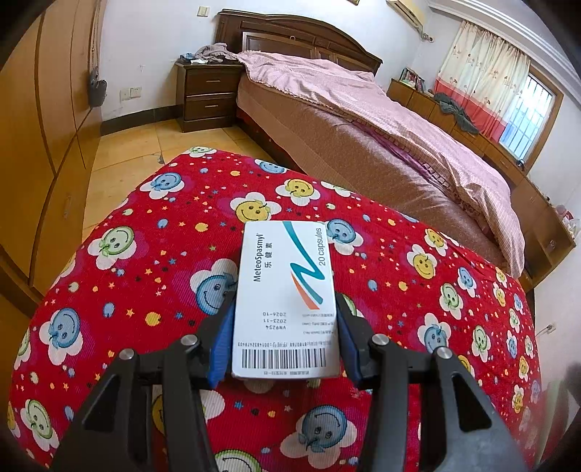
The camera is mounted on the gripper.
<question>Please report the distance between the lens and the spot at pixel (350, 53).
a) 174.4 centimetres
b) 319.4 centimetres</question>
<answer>a) 174.4 centimetres</answer>
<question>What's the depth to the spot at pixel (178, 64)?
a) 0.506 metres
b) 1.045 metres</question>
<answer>b) 1.045 metres</answer>
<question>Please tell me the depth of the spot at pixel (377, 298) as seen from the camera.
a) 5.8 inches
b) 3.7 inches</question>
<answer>a) 5.8 inches</answer>
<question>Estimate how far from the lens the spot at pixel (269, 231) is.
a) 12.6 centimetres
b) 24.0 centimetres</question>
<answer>a) 12.6 centimetres</answer>
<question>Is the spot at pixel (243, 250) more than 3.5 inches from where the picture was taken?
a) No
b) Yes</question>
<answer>b) Yes</answer>
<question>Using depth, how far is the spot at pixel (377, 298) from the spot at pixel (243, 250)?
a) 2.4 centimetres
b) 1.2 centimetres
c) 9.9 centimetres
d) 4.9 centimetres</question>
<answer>c) 9.9 centimetres</answer>
